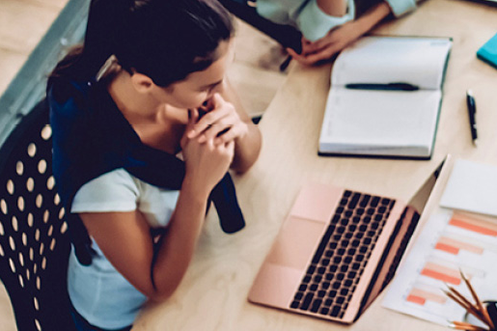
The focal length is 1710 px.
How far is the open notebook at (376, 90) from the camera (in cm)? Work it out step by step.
Edge pixels: (327, 97), (442, 97)
Actual size across the line of sight: about 23.9 cm
Size in the image = 442 - 327 = 115 px
Depth = focal length * actual size / size in the image = 1710 * 23.9 / 115 = 355.4 cm
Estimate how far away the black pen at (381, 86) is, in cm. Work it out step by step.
Edge pixels: (344, 86), (418, 87)
Actual size across the line of sight: about 15.5 cm
Size in the image = sqrt((418 - 344)^2 + (87 - 86)^2) = 74 px
Depth = focal length * actual size / size in the image = 1710 * 15.5 / 74 = 358.2 cm
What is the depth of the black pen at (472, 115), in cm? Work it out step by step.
Edge pixels: (468, 91), (475, 144)
Actual size across the line of sight: about 11.0 cm
Size in the image = sqrt((475 - 468)^2 + (144 - 91)^2) = 53 px
Depth = focal length * actual size / size in the image = 1710 * 11.0 / 53 = 354.9 cm
